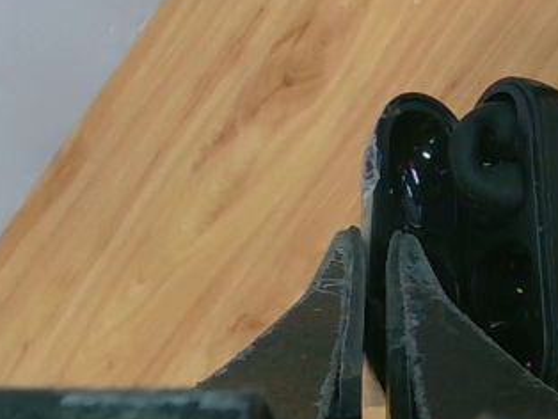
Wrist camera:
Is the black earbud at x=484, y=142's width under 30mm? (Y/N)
Y.

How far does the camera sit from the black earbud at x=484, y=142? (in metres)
0.152m.

